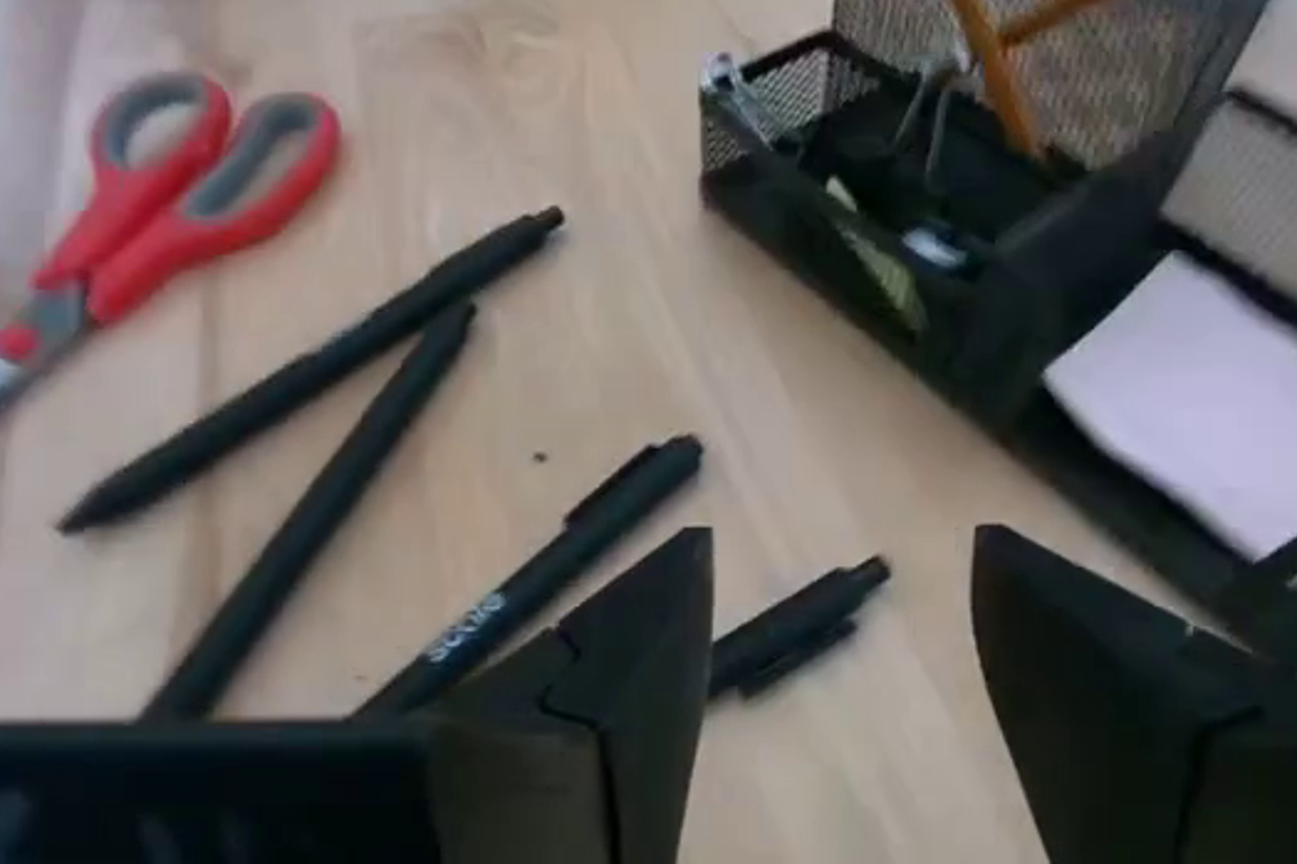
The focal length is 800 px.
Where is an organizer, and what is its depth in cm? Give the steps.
Position in the image: (1184, 169)
Edges: (1003, 442), (1276, 109)
Apparent span = √((1276 - 1003)² + (442 - 109)²) = 431 px
Real span ≈ 11.3 cm
Distance from the camera = focal length × real span / apparent span = 800 × 11.3 / 431 = 21.0 cm
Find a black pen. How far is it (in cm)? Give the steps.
Position in the image: (189, 454)
Edges: (66, 531), (561, 211)
Apparent span = √((561 - 66)² + (531 - 211)²) = 589 px
Real span ≈ 14.4 cm
Distance from the camera = focal length × real span / apparent span = 800 × 14.4 / 589 = 19.6 cm
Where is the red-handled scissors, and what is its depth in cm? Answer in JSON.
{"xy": [194, 204], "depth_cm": 23.3}
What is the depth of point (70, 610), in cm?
17.0
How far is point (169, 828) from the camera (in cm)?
3.6
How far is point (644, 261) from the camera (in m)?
0.24
